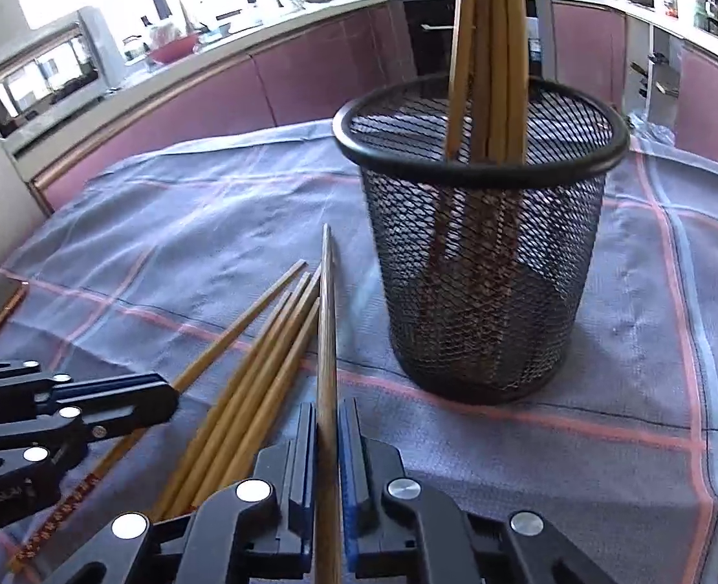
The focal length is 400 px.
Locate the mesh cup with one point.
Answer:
(483, 256)

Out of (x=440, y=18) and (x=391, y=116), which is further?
(x=440, y=18)

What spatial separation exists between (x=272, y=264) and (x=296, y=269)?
20 millimetres

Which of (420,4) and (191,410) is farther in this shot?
(420,4)

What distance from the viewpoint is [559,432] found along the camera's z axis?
12.5 centimetres

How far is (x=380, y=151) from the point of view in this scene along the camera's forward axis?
0.09 m

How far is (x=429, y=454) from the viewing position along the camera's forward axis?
0.13 metres

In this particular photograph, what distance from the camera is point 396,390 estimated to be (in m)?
0.15

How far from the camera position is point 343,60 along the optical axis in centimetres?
151.1

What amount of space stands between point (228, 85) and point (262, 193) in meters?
0.82

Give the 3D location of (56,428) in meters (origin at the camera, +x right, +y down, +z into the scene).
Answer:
(-0.100, 0.044, 0.098)

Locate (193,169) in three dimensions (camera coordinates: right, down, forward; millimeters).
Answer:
(-163, -125, 363)

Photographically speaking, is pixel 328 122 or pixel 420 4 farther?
pixel 420 4

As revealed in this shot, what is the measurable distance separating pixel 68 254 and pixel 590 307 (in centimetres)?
40.7

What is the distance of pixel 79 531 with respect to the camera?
119 millimetres

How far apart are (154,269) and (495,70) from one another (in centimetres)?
23.9

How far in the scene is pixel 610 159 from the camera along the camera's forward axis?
0.08 meters

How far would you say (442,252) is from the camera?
104mm
